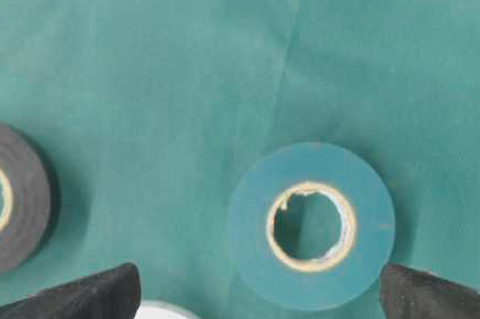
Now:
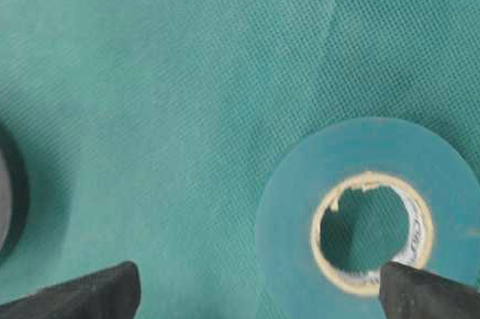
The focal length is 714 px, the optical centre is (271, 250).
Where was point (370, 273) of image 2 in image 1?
[310, 255]
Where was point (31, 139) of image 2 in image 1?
[63, 160]
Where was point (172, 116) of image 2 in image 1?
[167, 143]
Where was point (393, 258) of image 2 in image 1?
[328, 246]
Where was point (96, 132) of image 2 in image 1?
[111, 155]
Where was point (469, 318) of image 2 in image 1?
on the gripper
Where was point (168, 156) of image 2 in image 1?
[163, 172]
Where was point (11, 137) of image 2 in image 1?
[49, 158]
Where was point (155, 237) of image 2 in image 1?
[153, 232]
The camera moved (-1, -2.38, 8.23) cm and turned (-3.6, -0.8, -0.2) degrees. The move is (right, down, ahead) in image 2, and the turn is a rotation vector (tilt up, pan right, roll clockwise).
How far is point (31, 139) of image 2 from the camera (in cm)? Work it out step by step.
In image 1: (63, 160)
Lens distortion: small
Corrected for the turn = (63, 160) rotated by (3.6, 0.8, 0.2) degrees = (72, 114)
Shift in x = 72 - 31 = 41 px
Pixels from centre = 72 - 271 = -199 px
Depth = (focal length * move right - pixels from centre * move ahead) / shift = (714 * (-1) - (-199) * 8.23) / 41 = (-714 - (-1637.77)) / 41 = 923.77 / 41 = 22.5 cm
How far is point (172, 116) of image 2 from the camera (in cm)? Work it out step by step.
In image 1: (167, 143)
Lens distortion: small
Corrected for the turn = (167, 143) rotated by (3.6, 0.8, 0.2) degrees = (176, 97)
Shift in y = 97 - 116 = -19 px
Pixels from centre = 97 - 250 = -153 px
Depth = (focal length * move down - pixels from centre * move ahead) / shift = (714 * (-2.38) - (-153) * 8.23) / (-19) = (-1699.32 - (-1259.19)) / (-19) = -440.13 / (-19) = 23.2 cm
